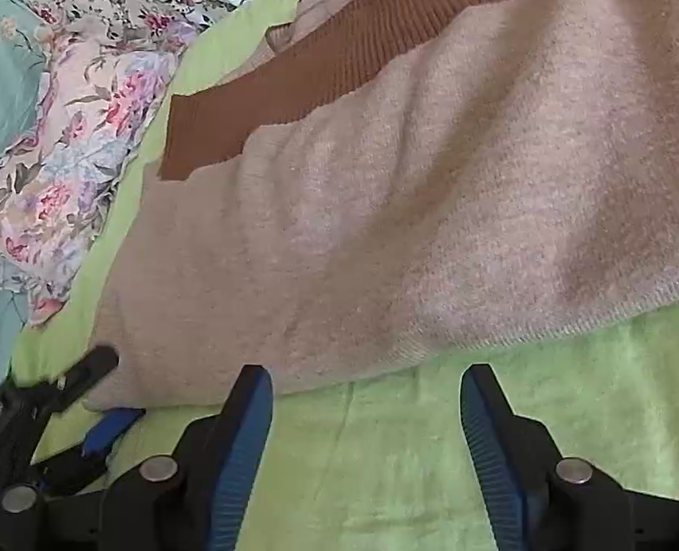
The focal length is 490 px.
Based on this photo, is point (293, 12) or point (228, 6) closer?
point (293, 12)

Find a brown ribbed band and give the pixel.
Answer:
(394, 29)

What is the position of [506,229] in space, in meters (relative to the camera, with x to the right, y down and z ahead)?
(0.055, -0.015, 0.154)

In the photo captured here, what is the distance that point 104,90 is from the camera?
1.848ft

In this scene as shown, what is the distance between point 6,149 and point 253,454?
691mm

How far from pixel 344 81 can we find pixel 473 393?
0.220 meters

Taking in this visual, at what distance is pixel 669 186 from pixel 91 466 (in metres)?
0.359

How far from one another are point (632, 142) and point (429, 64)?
0.110 meters

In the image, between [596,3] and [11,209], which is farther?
[11,209]

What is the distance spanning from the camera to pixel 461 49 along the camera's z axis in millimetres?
206

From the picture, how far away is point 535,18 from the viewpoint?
7.41 inches

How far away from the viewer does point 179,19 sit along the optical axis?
1.893 feet

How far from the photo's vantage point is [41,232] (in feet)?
1.818

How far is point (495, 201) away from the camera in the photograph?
158 mm

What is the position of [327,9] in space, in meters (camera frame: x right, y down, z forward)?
(-0.011, -0.209, 0.346)

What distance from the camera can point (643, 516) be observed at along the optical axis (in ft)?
0.224

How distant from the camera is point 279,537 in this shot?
186mm

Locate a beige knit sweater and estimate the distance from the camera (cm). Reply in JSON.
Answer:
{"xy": [529, 173], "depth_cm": 15.4}
